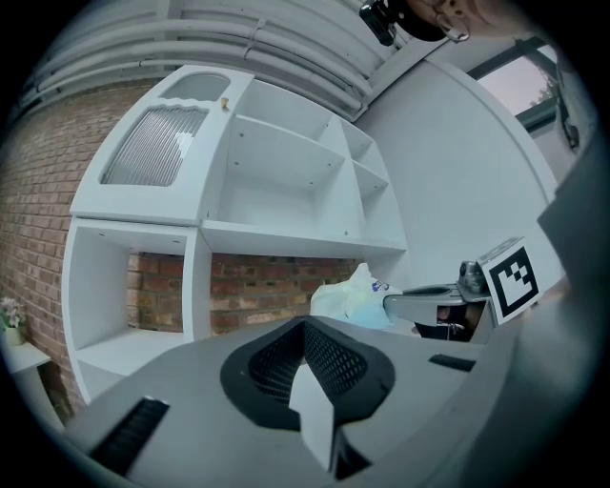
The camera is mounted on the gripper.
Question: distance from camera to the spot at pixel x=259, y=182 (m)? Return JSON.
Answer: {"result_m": 0.536}

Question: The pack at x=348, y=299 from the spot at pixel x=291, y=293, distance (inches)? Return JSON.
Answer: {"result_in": 16.8}

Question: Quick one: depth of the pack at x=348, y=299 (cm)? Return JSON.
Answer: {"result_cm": 19.0}

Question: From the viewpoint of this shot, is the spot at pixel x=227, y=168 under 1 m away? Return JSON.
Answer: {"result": true}

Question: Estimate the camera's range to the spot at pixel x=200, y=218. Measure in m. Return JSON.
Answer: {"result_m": 0.207}

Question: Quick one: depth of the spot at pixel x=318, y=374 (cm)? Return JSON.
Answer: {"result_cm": 7.8}

